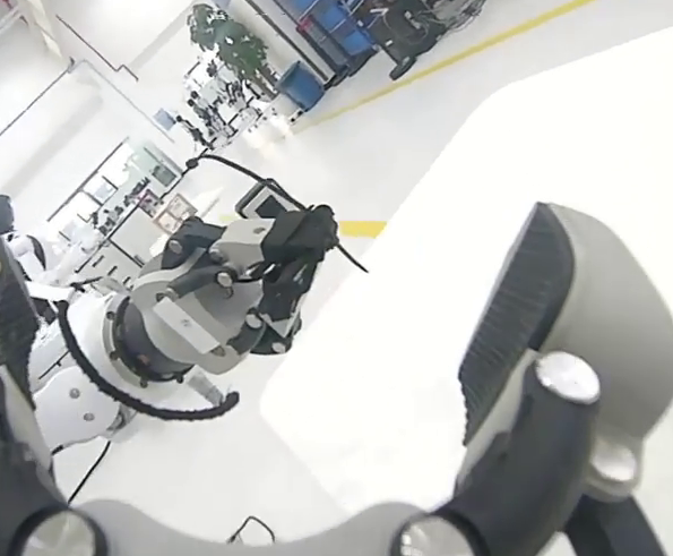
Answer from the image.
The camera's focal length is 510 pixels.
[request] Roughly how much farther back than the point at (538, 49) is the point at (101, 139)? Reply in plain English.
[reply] That's about 3.39 metres.
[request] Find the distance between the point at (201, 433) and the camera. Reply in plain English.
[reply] I'd estimate 2.39 metres.
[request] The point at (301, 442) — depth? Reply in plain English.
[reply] Somewhere near 0.55 metres.
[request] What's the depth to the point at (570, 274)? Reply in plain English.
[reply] Somewhere near 0.09 metres.
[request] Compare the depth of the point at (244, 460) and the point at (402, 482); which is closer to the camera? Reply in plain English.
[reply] The closer one is the point at (402, 482).
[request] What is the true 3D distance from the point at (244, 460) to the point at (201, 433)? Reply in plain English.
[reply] About 0.50 metres apart.
